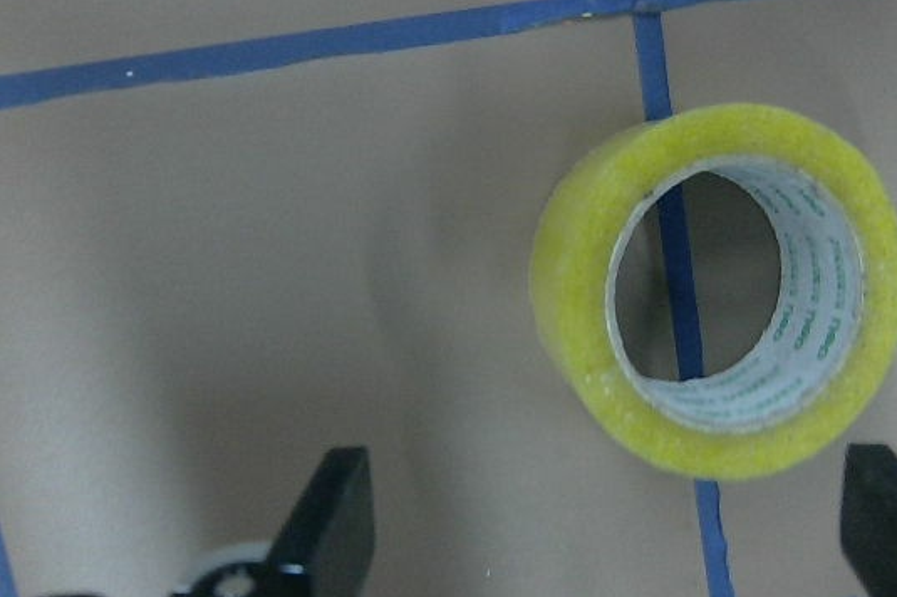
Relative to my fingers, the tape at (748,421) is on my right.
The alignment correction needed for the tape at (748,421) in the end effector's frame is 47 millimetres to the right and 21 millimetres down.
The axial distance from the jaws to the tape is 76 millimetres.
